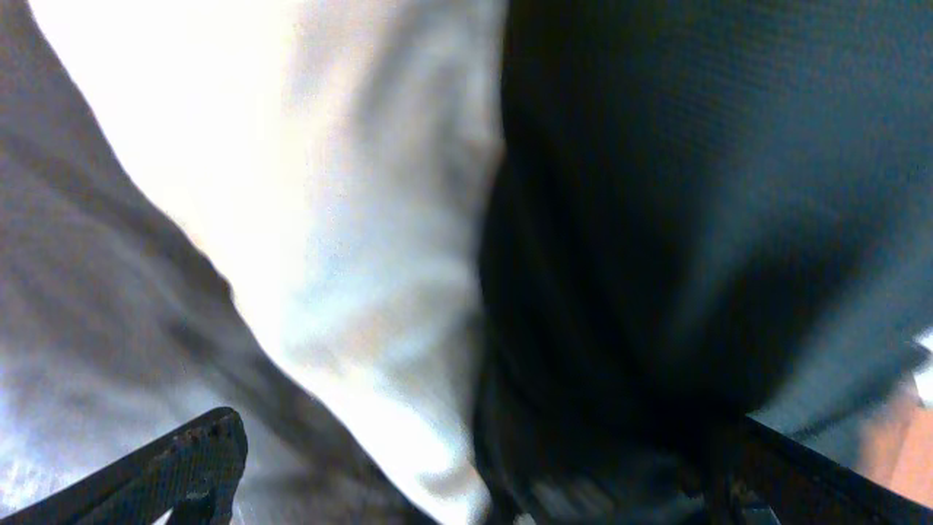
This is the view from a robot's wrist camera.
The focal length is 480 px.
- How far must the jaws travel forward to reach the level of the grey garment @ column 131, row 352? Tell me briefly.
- Roughly 0.9 in.
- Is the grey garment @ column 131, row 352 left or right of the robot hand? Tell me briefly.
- Left.
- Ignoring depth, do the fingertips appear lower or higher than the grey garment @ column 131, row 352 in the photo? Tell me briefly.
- In the photo, the fingertips appear lower than the grey garment @ column 131, row 352.
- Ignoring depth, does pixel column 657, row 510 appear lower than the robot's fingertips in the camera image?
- Yes.
